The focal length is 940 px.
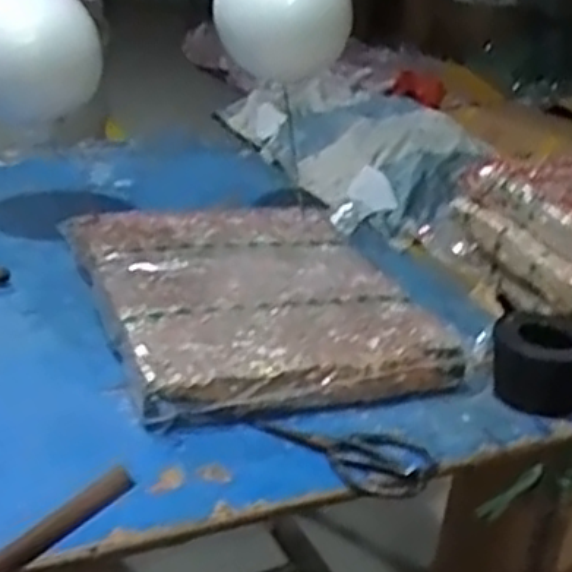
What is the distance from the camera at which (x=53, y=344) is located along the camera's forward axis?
111.6 cm

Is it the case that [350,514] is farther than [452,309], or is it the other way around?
[350,514]

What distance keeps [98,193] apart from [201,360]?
2.738ft

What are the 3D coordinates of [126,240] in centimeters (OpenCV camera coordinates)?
(-21.1, -6.0, 128.9)

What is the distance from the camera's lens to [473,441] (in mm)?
941

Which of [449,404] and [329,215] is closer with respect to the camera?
[449,404]

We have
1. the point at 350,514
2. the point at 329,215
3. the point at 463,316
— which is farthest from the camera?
the point at 350,514

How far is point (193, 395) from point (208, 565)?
3.237 ft

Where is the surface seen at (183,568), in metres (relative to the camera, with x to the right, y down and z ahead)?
(-0.189, 0.527, 1.787)

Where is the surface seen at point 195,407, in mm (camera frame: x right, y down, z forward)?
(-88, 119, 940)

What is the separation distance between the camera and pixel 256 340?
1.025m

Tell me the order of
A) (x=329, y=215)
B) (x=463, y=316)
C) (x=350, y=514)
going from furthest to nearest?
(x=350, y=514), (x=329, y=215), (x=463, y=316)

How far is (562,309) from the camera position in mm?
1275

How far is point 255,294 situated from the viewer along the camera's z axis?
44.59 inches

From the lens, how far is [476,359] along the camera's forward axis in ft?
3.541

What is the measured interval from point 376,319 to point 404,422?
0.459 feet

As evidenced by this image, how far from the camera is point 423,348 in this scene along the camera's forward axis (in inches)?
39.94

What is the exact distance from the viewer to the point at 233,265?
1218 millimetres

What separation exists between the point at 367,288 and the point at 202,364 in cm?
28.8

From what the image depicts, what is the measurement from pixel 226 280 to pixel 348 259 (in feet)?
0.664

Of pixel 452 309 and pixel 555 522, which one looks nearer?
pixel 555 522

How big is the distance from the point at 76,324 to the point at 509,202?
2.261 ft

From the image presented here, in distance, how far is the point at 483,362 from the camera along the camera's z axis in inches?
42.75
